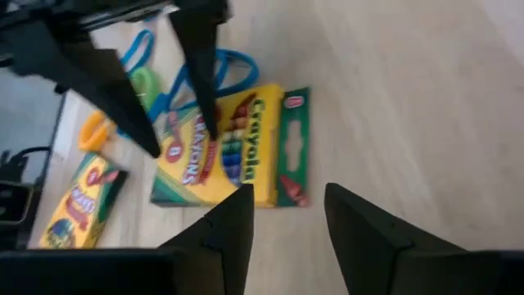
> Does the yellow crayon box at [75, 226] lie left or right of the jaws?
(A) right (B) left
B
> Would the hand remain short of the yellow crayon box at [75, 226] following a 40mm forward move along its axis?
(A) Yes (B) No
A
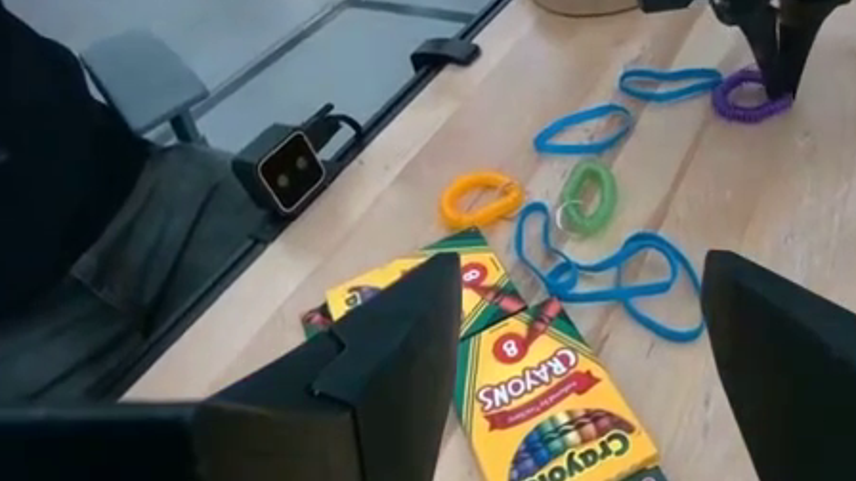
> Would the hand remain short of the yellow-and-green crayon box at [562, 443] following a 53mm forward move along its axis?
(A) Yes (B) No
A
